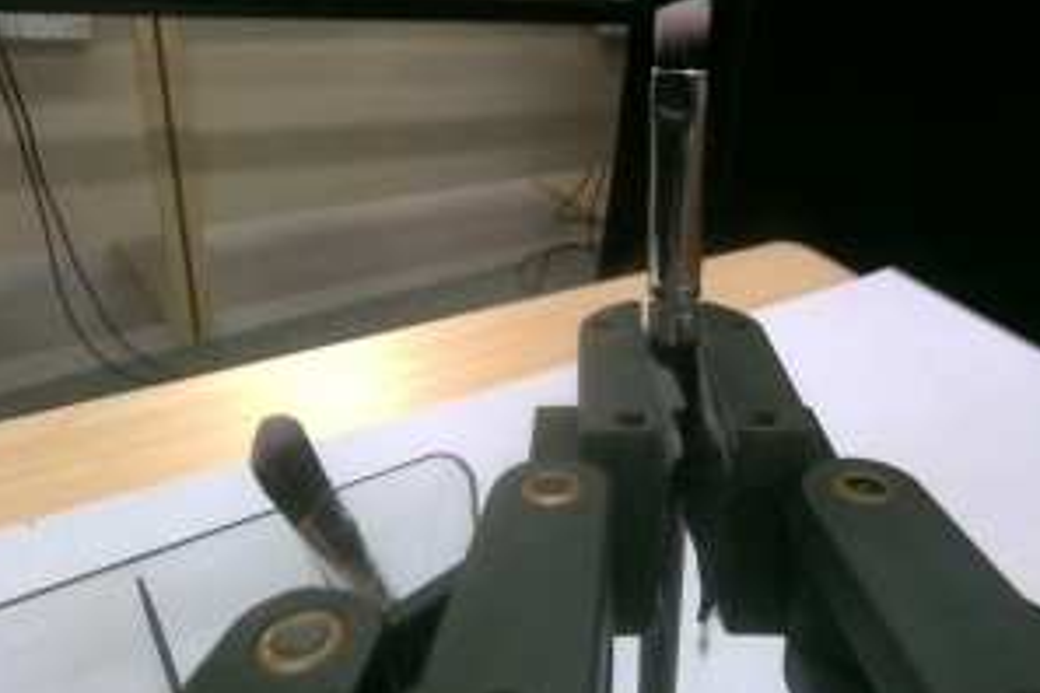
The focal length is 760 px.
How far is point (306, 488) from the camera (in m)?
0.185
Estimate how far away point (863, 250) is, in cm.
127.9
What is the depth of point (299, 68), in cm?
134.6
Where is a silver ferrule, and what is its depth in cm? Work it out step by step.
Location: (677, 89)
Edges: (672, 345), (679, 72)
Apparent size = sqrt((679 - 672)^2 + (345 - 72)^2) = 273 px
True size: about 3.3 cm
Depth = focal length * true size / apparent size = 760 * 3.3 / 273 = 9.2 cm
